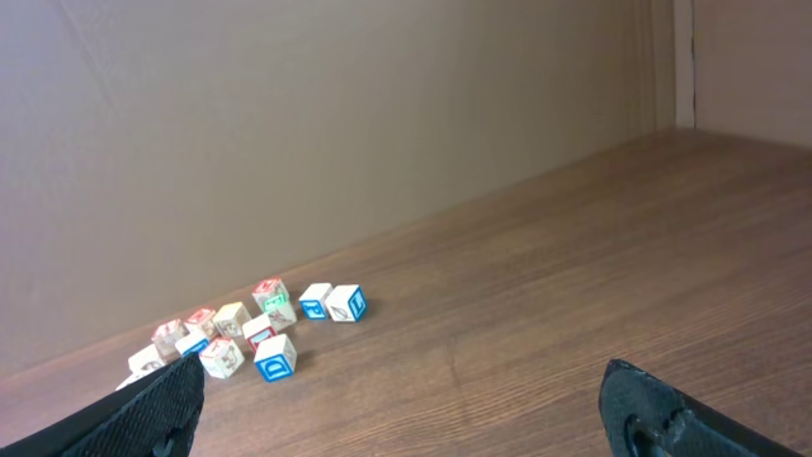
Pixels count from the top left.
**How far do the fingertips need to slide left or right to match up with the red-faced cube at 258,329, in meters? Round it.**
Should be 0.16 m to the left.

**Please find the distance between the blue-edged cube at 274,359 and the gripper's fingertips. Use meters. Round it.**
About 0.34 m from the blue-edged cube at 274,359.

**depth from camera for the red-faced cube at 258,329
Use meters. Round it.**
About 0.45 m from the camera.

